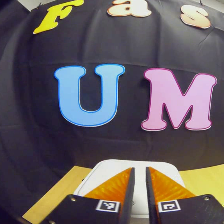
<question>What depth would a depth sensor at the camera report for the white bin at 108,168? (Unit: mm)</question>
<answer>292</answer>
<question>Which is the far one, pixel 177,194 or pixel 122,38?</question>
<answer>pixel 122,38</answer>
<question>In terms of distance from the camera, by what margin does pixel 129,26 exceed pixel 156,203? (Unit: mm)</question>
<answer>414</answer>
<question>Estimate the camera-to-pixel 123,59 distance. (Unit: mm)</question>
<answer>509</answer>
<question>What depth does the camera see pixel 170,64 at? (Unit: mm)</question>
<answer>478</answer>
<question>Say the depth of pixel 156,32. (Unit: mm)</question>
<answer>462</answer>
